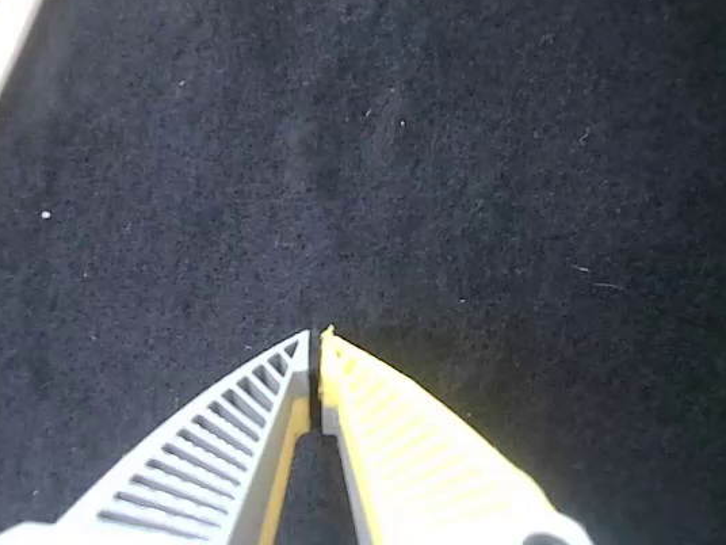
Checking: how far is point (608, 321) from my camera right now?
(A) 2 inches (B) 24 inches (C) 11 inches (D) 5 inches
D
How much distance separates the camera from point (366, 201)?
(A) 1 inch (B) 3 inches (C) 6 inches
C
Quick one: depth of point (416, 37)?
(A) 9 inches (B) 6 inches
B
